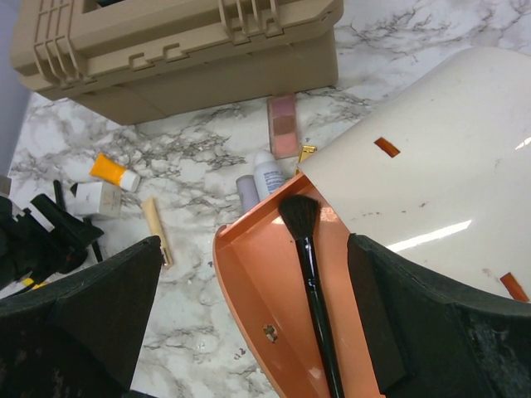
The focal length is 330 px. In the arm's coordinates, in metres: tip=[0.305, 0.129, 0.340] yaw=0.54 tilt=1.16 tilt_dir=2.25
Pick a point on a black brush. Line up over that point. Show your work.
Black brush: at (312, 264)
Going straight down, the gripper lands at: (310, 265)
Gap right in the picture ≈ 0.001 m
Gap up in the picture ≈ 0.000 m
Picture right, in the arm's axes = (cos(yaw), sin(yaw)) = (cos(0.54), sin(0.54)) = (0.858, 0.514)
Picture up, in the arm's axes = (-sin(yaw), cos(yaw)) = (-0.514, 0.858)
Move = gap right × picture right + gap up × picture up = 0.001 × (0.858, 0.514) + 0.000 × (-0.514, 0.858) = (0.001, 0.001) m
Target = tip + move = (0.305, 0.129) + (0.001, 0.001) = (0.306, 0.130) m
Distance to move = √(0.001² + 0.001²) = 0.001 m
Lined up to begin with (within 0.02 m)? 0.001 < 0.02, so yes
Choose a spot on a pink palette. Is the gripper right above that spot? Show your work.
Pink palette: at (284, 124)
Going straight down, the gripper lands at: (310, 265)
Gap right in the picture ≈ -0.062 m
Gap up in the picture ≈ 0.233 m
Picture right, in the arm's axes = (cos(yaw), sin(yaw)) = (cos(0.54), sin(0.54)) = (0.858, 0.514)
Picture up, in the arm's axes = (-sin(yaw), cos(yaw)) = (-0.514, 0.858)
Move = gap right × picture right + gap up × picture up = -0.062 × (0.858, 0.514) + 0.233 × (-0.514, 0.858) = (-0.173, 0.168) m
Target = tip + move = (0.305, 0.129) + (-0.173, 0.168) = (0.132, 0.297) m
Distance to move = √((-0.173)² + 0.168²) = 0.241 m
Lined up (within 0.02 m)? 0.241 ≥ 0.02, so no
